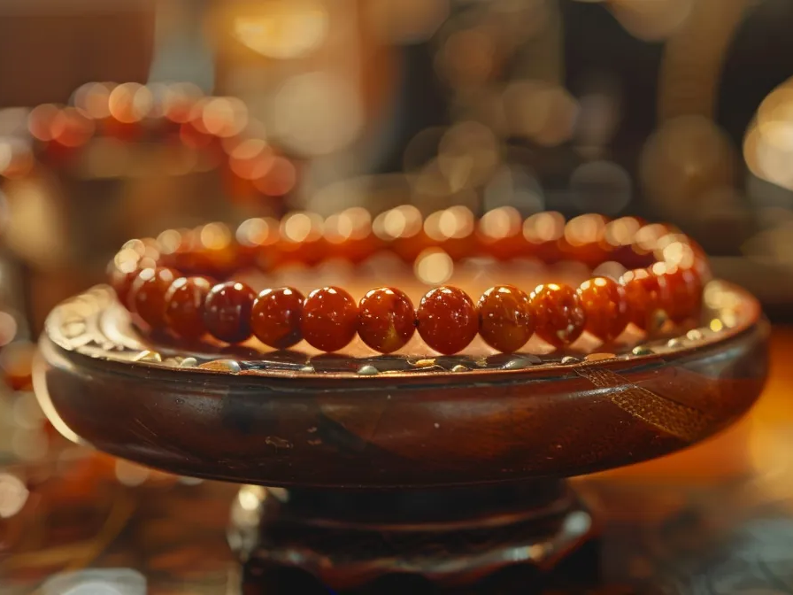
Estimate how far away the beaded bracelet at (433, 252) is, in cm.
31.0
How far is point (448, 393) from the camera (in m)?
0.292
